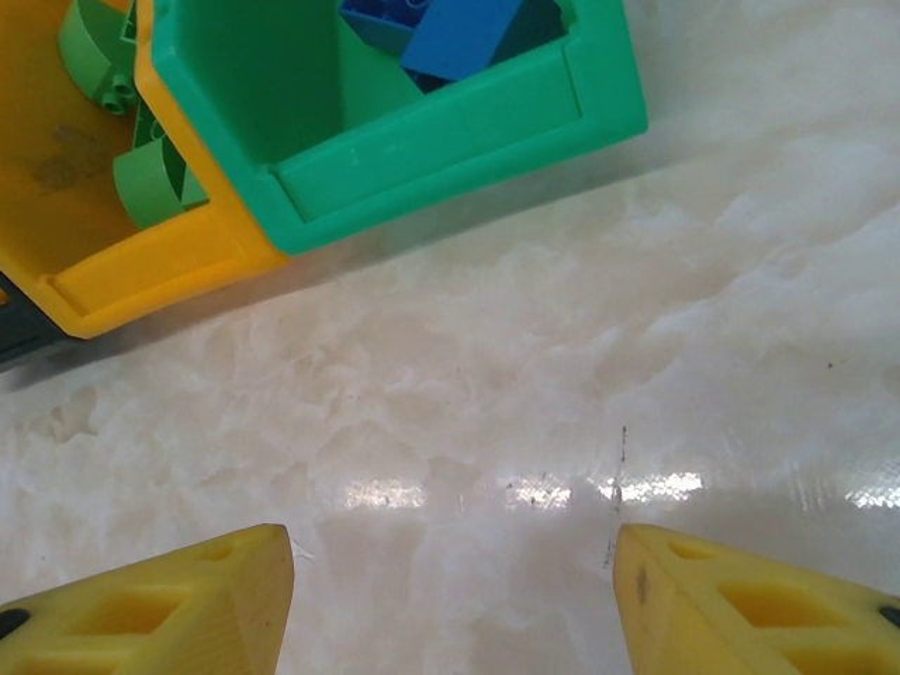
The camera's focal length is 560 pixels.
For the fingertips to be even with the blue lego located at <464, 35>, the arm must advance 0.116 m.
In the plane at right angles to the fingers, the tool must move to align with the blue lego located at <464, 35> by 0.004 m right and 0.084 m up.
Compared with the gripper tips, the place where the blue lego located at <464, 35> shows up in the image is higher.
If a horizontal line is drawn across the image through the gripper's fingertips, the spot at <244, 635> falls below it.
